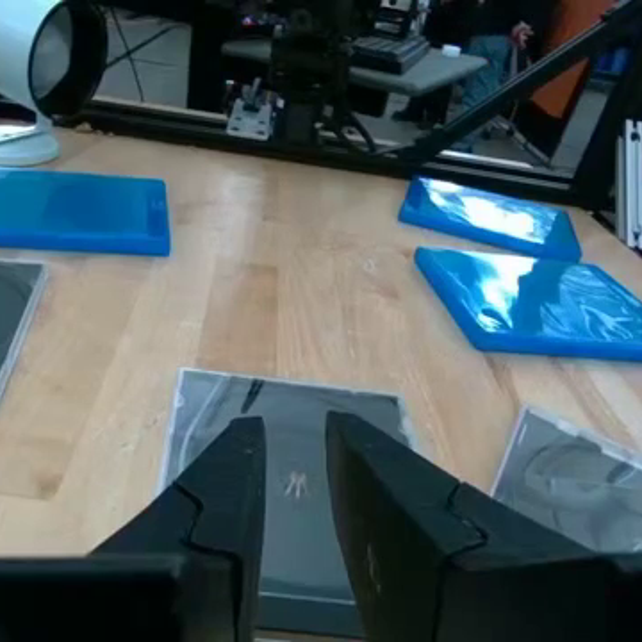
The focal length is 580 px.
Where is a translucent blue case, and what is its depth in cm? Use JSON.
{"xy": [521, 225], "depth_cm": 60.2}
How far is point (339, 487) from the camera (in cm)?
9.6
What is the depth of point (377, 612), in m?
0.081
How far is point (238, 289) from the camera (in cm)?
42.0
